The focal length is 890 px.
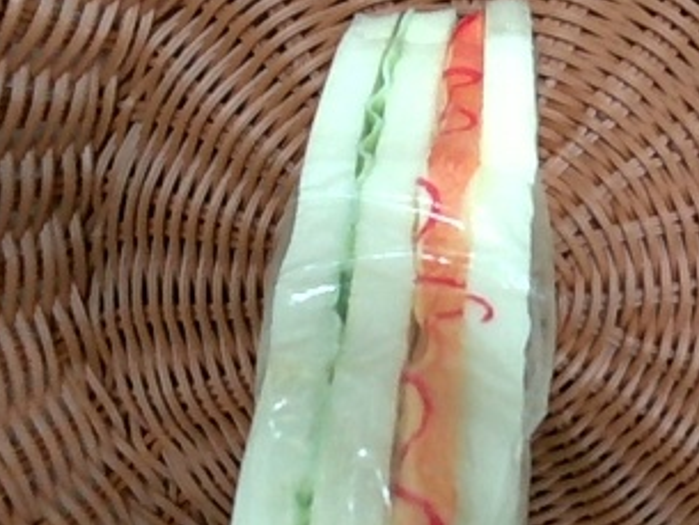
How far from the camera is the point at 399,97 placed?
19.5 cm

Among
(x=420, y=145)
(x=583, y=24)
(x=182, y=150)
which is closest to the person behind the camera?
(x=420, y=145)

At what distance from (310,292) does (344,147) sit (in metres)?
0.036

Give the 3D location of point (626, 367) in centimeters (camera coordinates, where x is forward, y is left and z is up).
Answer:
(24.2, -7.8, -3.0)

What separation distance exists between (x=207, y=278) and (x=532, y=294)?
4.48 inches

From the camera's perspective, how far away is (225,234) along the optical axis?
253 mm

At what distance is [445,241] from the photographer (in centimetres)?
17.3

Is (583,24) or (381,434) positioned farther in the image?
(583,24)

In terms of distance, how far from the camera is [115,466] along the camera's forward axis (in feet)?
0.869

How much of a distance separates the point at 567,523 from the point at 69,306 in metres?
0.155

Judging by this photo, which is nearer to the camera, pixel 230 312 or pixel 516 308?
pixel 516 308

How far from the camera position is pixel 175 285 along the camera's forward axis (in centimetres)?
26.1

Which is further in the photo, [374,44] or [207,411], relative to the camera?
[207,411]

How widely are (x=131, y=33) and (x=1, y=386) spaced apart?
0.098 m

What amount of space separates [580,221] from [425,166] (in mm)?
72

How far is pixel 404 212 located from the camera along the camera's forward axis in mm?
178

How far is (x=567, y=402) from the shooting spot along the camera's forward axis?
24.7 centimetres

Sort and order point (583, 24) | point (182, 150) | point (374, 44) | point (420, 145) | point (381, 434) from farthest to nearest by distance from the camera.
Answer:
point (182, 150)
point (583, 24)
point (374, 44)
point (420, 145)
point (381, 434)

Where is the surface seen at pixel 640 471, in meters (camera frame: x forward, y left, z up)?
(0.246, -0.084, -0.060)

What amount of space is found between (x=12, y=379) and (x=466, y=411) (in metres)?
0.142

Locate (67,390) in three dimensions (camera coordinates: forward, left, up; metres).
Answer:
(0.260, 0.077, -0.036)

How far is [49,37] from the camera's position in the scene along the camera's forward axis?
0.232 metres

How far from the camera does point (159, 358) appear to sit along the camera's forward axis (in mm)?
263
